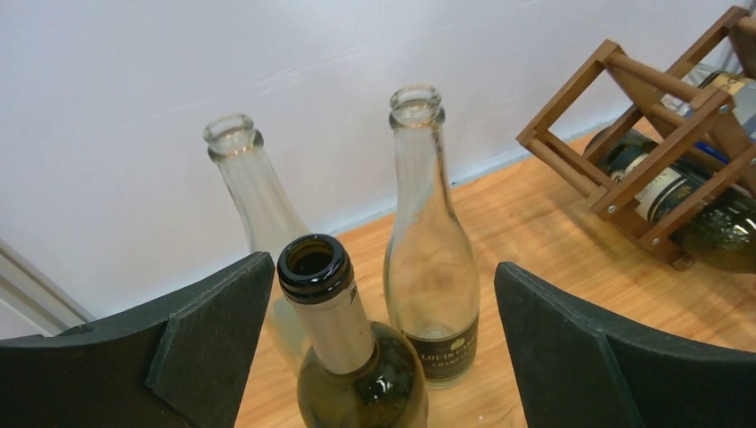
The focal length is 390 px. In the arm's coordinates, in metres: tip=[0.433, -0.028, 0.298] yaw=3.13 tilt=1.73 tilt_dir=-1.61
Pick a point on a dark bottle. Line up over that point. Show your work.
Dark bottle: at (334, 312)
Where the gripper would land: (413, 381)
Gap right in the picture: about -0.022 m
Gap up in the picture: about -0.009 m, after correcting for the viewing angle (in raw pixels, the point is above the landing spot)
Picture right, in the arm's axes = (cos(yaw), sin(yaw)) = (cos(3.13), sin(3.13)) = (-1.000, 0.012)
Picture up, in the arm's axes = (-sin(yaw), cos(yaw)) = (-0.012, -1.000)
Move = gap right * picture right + gap up * picture up = -0.022 * (-1.000, 0.012) + (-0.009) * (-0.012, -1.000) = (0.022, 0.009) m
New position = tip + move = (0.433, -0.028) + (0.022, 0.009) = (0.455, -0.019) m
Distance to move = sqrt(0.022^2 + 0.009^2) = 0.024 m
Lined up before moving (within 0.02 m)? 0.024 >= 0.02, so no
